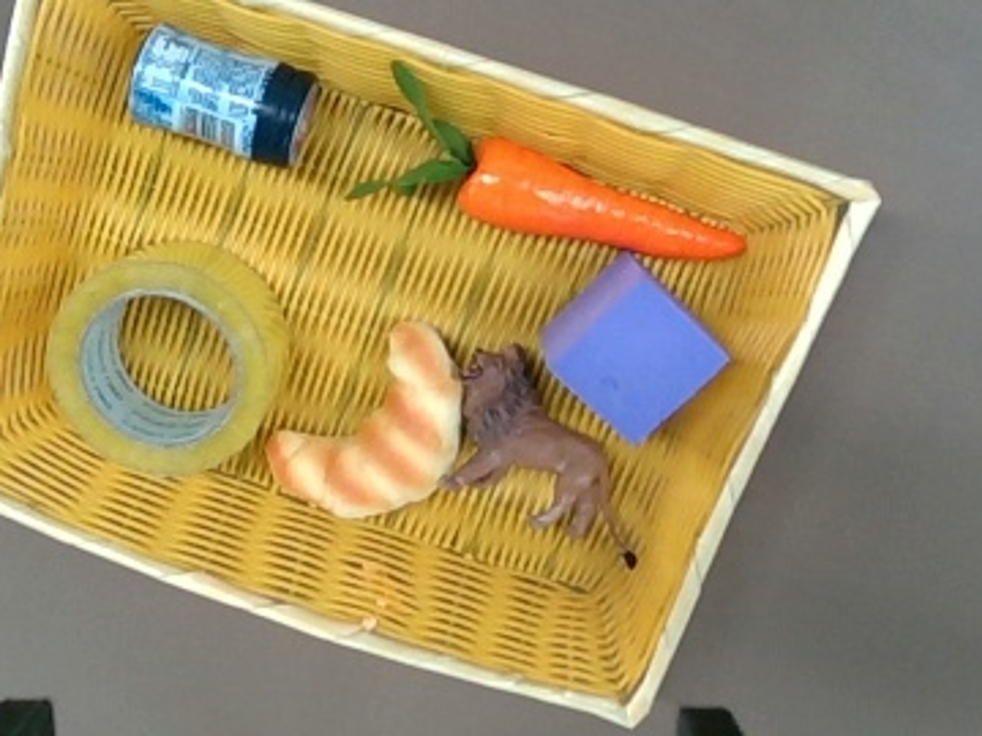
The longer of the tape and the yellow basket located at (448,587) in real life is the yellow basket.
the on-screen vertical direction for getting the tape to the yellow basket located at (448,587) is down
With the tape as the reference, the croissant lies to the right in the picture.
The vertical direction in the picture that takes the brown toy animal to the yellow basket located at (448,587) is down.
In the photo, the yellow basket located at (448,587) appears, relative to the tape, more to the right.
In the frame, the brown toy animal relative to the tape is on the right.
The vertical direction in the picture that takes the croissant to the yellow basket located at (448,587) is down.
